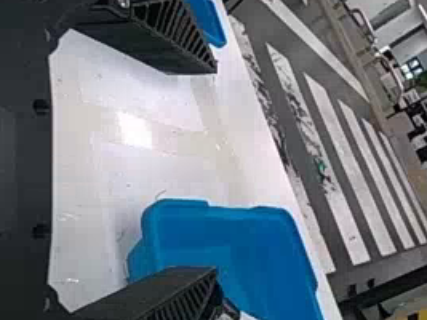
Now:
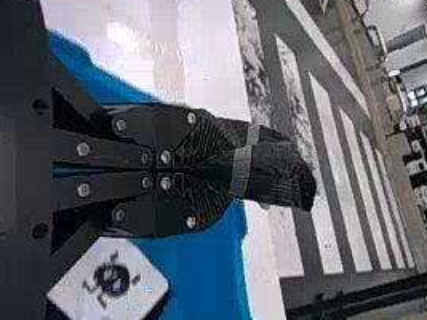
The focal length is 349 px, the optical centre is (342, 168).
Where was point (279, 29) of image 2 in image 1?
[268, 38]
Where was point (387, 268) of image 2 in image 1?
[410, 246]
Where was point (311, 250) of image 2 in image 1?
[337, 245]
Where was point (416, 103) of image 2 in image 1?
[411, 75]
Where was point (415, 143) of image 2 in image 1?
[416, 117]
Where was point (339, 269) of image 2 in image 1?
[366, 257]
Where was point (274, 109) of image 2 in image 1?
[279, 119]
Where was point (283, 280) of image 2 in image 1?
hidden
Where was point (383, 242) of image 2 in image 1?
[402, 222]
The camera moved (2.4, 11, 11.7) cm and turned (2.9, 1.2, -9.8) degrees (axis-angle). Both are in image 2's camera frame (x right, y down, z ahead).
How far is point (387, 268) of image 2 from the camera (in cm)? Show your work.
Same point in image 1: (410, 246)
Lens distortion: small
Corrected for the turn = (410, 246) rotated by (-2.9, -1.2, 9.8) degrees = (387, 274)
Shift in y = 274 − 268 = 6 px, too small to triangulate
Depth by eye ≈ 434.2 cm
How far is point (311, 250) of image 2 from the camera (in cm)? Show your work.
Same point in image 1: (337, 245)
Lens distortion: small
Corrected for the turn = (337, 245) rotated by (-2.9, -1.2, 9.8) degrees = (315, 261)
Shift in y = 261 − 250 = 11 px
Pixels from centre = 261 − 168 = 93 px
Depth = (focal length × move down − pixels from centre × move ahead) / shift = (349 × 11 − 93 × 11.7) / 11 = (3839 − 1088.1) / 11 = 2750.9 / 11 = 250.1 cm
